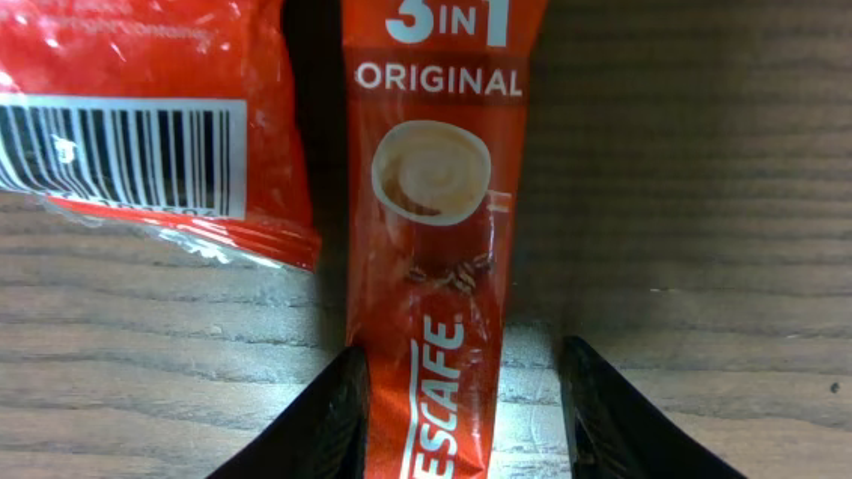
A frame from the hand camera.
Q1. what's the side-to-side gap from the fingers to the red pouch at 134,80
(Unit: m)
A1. That's 0.037 m left.

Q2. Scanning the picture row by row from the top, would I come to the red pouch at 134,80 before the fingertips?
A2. Yes.

